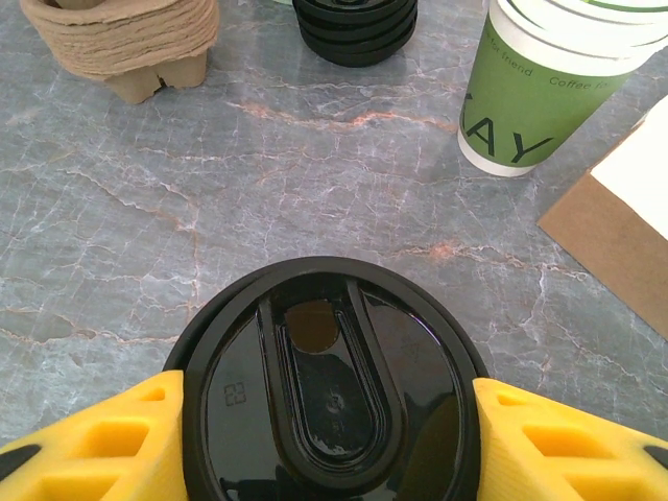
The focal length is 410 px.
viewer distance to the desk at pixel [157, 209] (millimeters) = 258
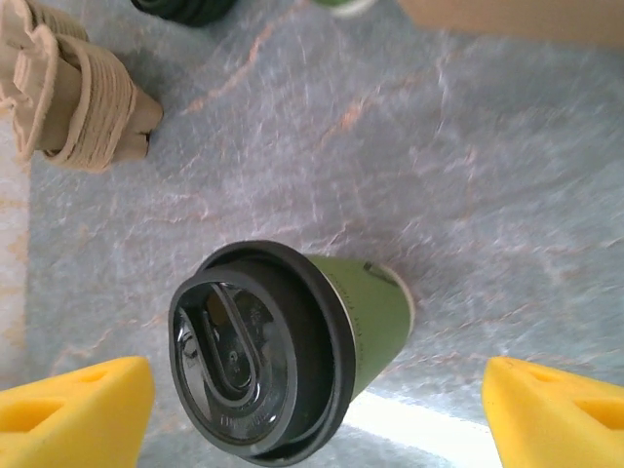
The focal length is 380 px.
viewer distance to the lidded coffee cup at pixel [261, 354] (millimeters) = 135
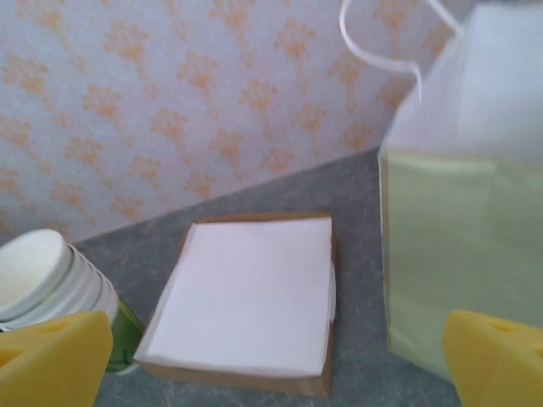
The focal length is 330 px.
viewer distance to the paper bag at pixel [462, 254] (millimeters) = 196
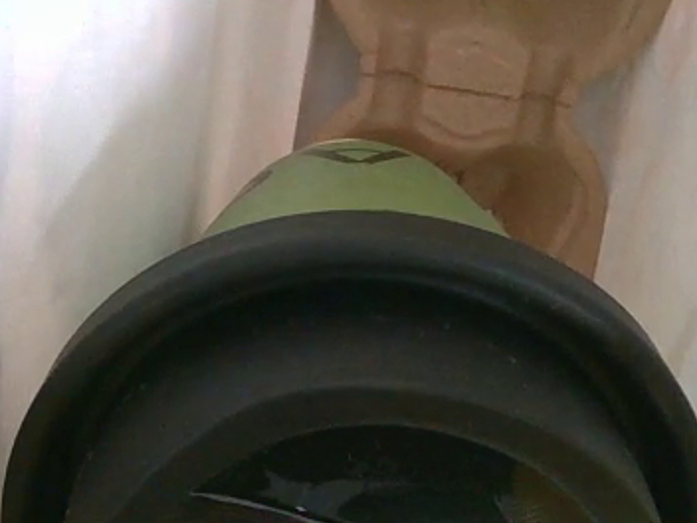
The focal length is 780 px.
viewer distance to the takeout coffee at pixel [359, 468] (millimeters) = 76
